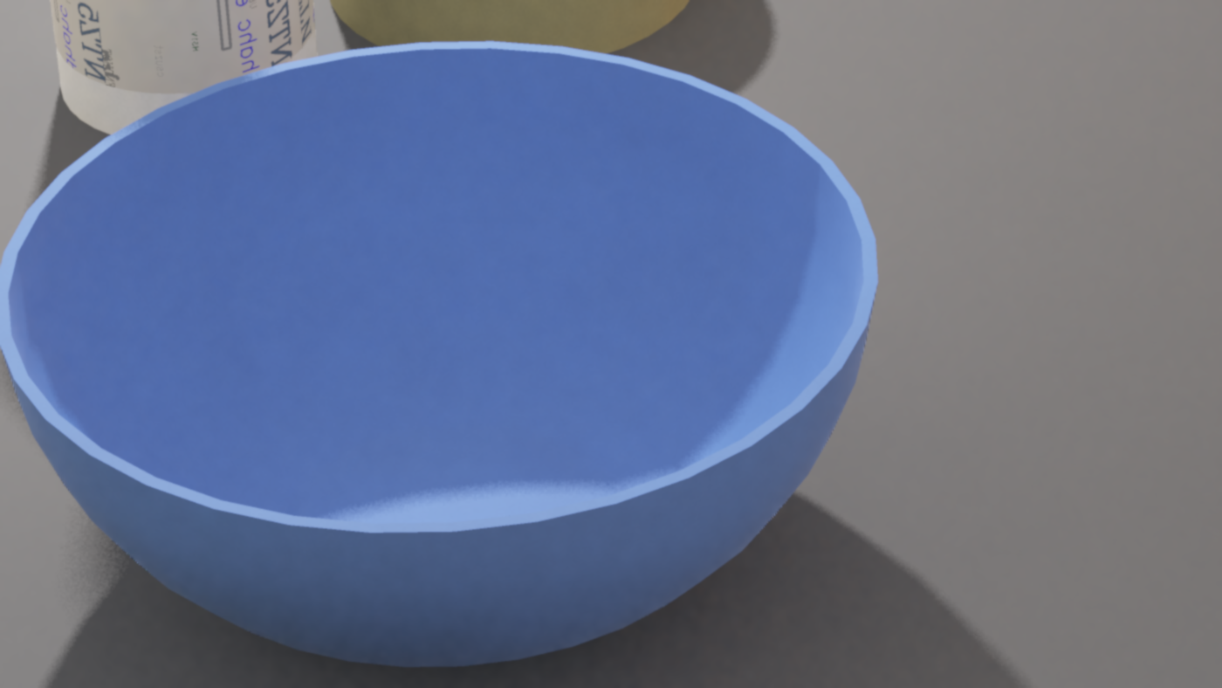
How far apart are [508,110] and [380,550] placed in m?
0.183

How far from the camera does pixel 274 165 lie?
1009mm

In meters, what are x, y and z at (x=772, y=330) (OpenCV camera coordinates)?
(0.036, -0.003, 0.979)

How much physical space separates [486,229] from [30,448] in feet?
0.386

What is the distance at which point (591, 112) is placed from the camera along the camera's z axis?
1.009 meters

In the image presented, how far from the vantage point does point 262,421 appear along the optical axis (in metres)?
0.997

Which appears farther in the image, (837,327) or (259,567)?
(837,327)

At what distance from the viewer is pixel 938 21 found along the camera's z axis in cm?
115.6

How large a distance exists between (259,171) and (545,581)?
0.176 metres

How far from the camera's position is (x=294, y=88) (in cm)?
100.6

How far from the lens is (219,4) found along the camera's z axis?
1096 millimetres

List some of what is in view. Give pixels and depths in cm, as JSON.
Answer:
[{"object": "bowl", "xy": [439, 342], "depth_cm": 101.6}]

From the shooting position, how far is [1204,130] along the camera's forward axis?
43.59 inches

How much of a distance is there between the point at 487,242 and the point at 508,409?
0.042 metres

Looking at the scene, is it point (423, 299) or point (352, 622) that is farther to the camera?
point (423, 299)

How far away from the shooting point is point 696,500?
34.45 inches

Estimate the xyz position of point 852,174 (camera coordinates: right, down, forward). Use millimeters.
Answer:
(61, -43, 1095)

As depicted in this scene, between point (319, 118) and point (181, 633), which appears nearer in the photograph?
point (181, 633)
